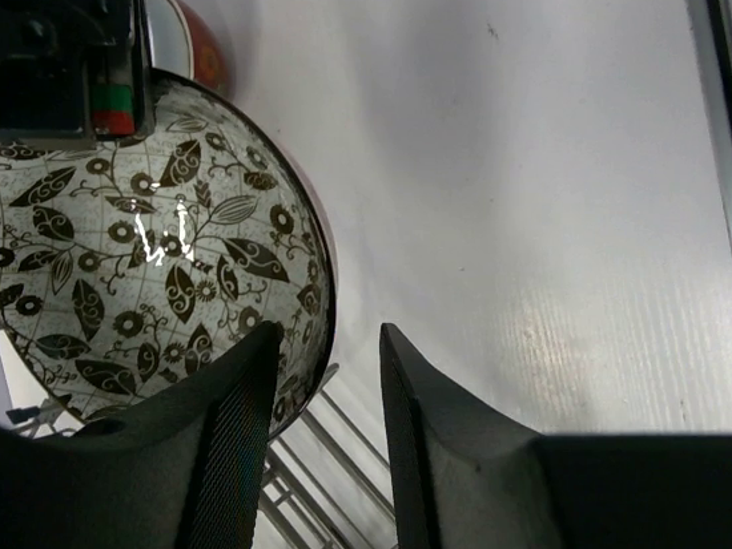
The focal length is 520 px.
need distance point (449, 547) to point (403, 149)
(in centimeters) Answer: Roughly 28.9 centimeters.
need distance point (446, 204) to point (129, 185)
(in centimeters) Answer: Roughly 19.5 centimeters.
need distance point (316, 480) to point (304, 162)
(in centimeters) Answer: Roughly 23.7 centimeters.
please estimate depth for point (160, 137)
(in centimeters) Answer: Its depth is about 16.6 centimeters.
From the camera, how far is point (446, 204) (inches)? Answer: Maybe 12.7 inches.
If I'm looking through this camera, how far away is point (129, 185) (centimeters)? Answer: Roughly 17.9 centimeters from the viewpoint.
